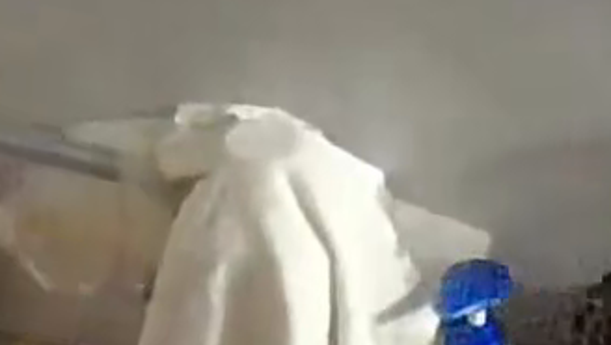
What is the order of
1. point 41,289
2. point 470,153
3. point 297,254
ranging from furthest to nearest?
point 41,289, point 470,153, point 297,254

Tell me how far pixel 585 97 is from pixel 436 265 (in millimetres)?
110

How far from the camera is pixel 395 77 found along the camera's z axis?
0.613 meters

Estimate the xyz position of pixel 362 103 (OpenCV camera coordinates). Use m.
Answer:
(0.029, -0.036, 0.626)

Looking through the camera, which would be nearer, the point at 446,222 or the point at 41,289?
the point at 446,222

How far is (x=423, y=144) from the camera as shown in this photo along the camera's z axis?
24.12 inches

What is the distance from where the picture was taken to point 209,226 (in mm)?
559

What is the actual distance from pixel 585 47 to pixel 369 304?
0.509 feet

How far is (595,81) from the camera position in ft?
1.807

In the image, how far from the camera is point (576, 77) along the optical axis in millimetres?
556

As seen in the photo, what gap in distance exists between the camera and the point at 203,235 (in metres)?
0.562

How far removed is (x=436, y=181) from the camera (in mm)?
612

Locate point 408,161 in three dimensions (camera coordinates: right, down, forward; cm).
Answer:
(5.3, -0.6, 61.9)

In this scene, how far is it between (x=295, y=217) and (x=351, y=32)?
123mm

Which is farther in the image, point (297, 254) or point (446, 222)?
point (446, 222)

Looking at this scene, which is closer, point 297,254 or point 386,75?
point 297,254

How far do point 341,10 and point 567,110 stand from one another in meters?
0.129

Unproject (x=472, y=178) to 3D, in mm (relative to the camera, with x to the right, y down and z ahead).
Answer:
(83, 3, 601)

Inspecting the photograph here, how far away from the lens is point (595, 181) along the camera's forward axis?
562 mm

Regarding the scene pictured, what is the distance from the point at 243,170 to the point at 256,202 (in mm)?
16

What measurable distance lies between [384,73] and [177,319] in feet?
0.528

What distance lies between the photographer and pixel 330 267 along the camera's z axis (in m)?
0.552

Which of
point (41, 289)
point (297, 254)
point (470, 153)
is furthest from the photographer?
point (41, 289)
